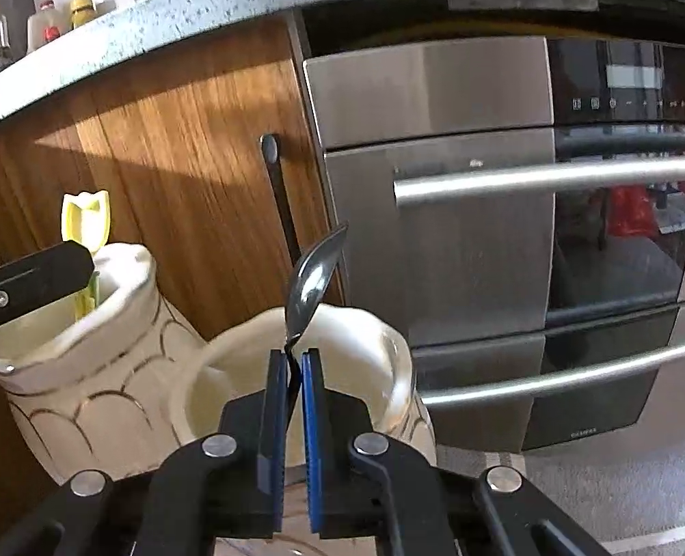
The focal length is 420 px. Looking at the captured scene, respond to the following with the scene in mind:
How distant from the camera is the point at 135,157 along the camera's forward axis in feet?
1.107

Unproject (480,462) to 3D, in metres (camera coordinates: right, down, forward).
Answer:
(0.195, 0.251, 0.516)

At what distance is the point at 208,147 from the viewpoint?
0.333 metres

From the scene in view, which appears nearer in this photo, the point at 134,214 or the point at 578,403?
the point at 134,214

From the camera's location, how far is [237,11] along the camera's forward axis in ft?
0.819

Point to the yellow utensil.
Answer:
(85, 219)

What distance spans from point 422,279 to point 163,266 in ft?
0.830

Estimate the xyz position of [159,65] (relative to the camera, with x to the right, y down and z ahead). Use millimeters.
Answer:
(-149, -179, 295)

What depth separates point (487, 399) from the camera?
0.392 meters

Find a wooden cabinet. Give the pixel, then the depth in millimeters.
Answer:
(186,170), 343 millimeters

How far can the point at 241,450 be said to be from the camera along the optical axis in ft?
0.262

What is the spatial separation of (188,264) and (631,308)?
485 mm

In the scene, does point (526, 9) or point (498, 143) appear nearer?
point (498, 143)

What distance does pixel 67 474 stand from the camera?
118mm

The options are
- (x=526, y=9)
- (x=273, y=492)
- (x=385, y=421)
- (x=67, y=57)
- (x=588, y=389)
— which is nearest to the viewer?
(x=273, y=492)

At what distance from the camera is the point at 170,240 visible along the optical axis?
37.9 cm

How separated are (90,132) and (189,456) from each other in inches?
14.39

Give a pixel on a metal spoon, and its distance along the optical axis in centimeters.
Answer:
(316, 279), 13.5 centimeters

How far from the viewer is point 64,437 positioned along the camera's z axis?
0.113 metres

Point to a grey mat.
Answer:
(672,498)

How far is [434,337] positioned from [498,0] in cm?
36.1

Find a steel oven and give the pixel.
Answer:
(569, 197)
